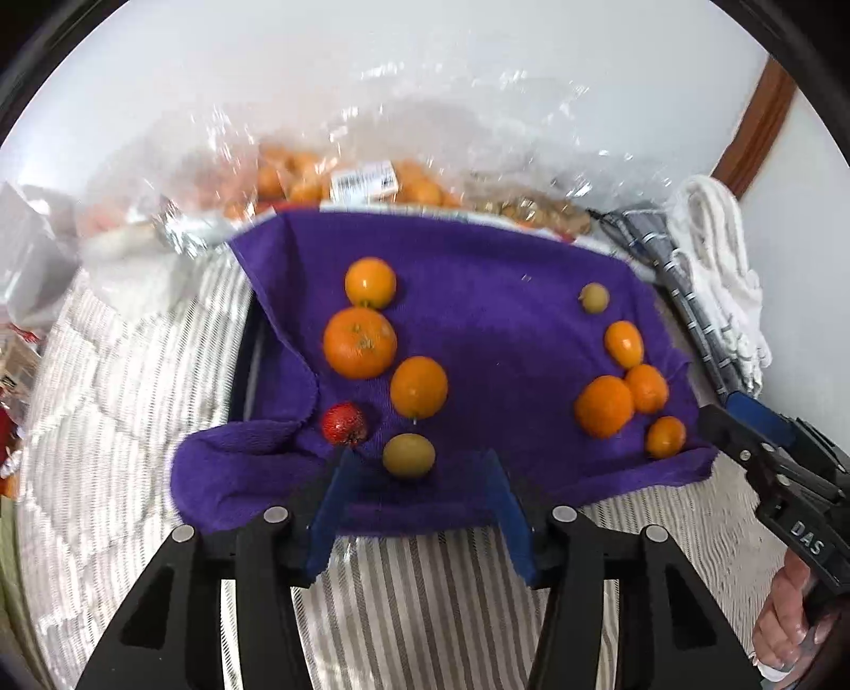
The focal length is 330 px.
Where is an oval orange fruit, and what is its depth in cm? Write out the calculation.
Pixel: (358, 343)
Edges: (323, 343), (396, 343)
Size in the image = 396 - 323 = 73 px
True size ≈ 3.9 cm
Depth = focal length · true size / size in the image = 330 · 3.9 / 73 = 17.6 cm
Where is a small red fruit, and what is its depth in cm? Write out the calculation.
Pixel: (343, 422)
Edges: (322, 429), (365, 420)
Size in the image = √((365 - 322)² + (429 - 420)²) = 44 px
True size ≈ 2.1 cm
Depth = focal length · true size / size in the image = 330 · 2.1 / 44 = 15.8 cm
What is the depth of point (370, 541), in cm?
14.7
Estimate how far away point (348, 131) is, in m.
0.237
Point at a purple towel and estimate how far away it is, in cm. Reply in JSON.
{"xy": [485, 300], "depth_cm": 23.9}
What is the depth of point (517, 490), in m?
0.086
